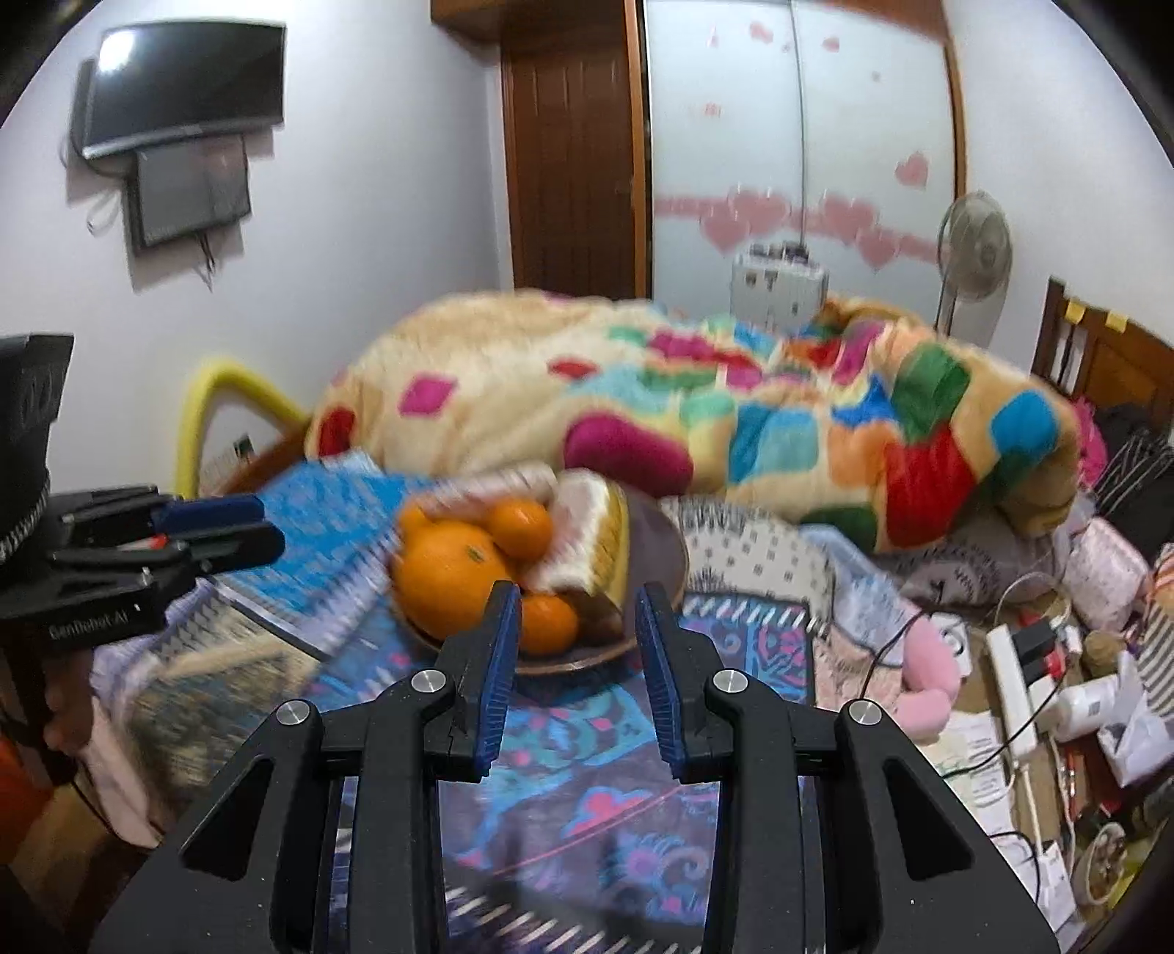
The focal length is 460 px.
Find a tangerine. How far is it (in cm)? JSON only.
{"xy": [547, 622], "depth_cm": 22.1}
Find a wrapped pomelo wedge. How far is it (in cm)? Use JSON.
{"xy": [595, 529], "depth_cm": 24.3}
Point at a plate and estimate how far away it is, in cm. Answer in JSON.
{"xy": [661, 540], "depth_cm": 30.2}
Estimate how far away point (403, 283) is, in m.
1.845
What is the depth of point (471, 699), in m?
0.073
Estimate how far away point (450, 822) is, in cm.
15.8
